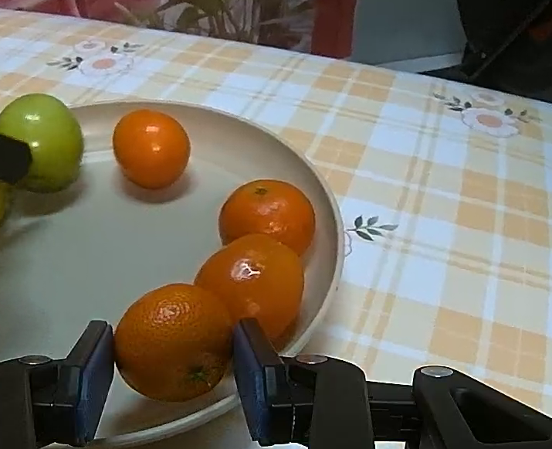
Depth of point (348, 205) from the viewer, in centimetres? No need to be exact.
27 centimetres
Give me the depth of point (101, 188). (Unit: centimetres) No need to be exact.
27 centimetres
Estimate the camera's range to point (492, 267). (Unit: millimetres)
246 millimetres
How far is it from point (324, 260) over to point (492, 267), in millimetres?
86 millimetres
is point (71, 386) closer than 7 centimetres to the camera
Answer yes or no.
No
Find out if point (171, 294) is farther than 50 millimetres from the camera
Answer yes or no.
Yes
